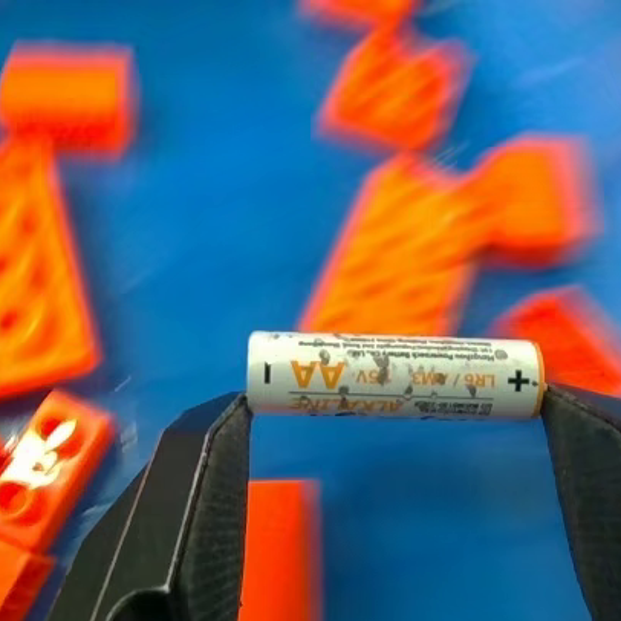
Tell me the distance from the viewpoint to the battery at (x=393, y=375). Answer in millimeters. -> 97
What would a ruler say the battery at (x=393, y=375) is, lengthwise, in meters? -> 0.05
